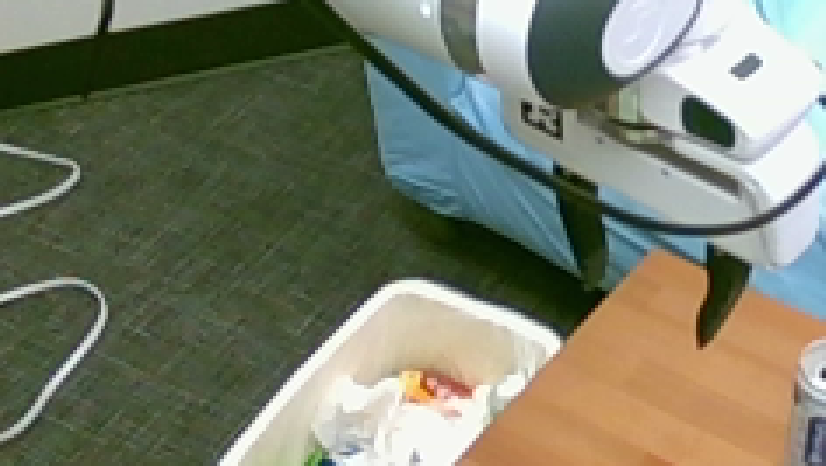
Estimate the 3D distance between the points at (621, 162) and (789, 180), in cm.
11.0
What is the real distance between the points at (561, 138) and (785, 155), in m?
0.150
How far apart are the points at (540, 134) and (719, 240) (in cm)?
12.3
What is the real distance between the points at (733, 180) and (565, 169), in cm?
13.1
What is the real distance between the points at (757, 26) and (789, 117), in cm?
5.7
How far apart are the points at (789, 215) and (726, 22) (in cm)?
10.1
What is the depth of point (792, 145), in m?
0.693
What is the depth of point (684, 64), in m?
0.673
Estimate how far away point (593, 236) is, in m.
0.835
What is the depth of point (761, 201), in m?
0.703
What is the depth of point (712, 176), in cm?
72.3
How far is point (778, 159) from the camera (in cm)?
68.6
